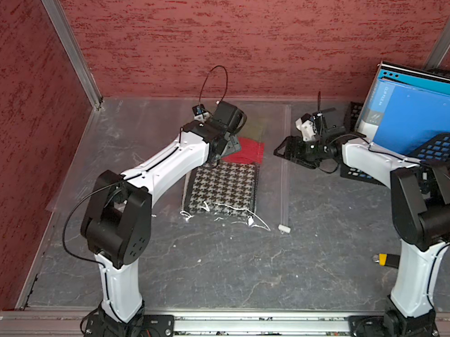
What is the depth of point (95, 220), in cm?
50.9
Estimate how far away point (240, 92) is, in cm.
124.6
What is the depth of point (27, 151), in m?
0.873
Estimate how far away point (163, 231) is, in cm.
92.2
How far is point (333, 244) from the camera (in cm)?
89.4
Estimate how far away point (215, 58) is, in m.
1.114
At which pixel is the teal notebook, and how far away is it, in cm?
(398, 74), 87.6 cm
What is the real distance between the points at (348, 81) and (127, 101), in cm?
81.3
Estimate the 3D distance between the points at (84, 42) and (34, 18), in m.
0.185
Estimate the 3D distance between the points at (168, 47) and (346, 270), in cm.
84.6
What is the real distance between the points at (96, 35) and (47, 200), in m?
0.532
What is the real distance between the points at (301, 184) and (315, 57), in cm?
42.9
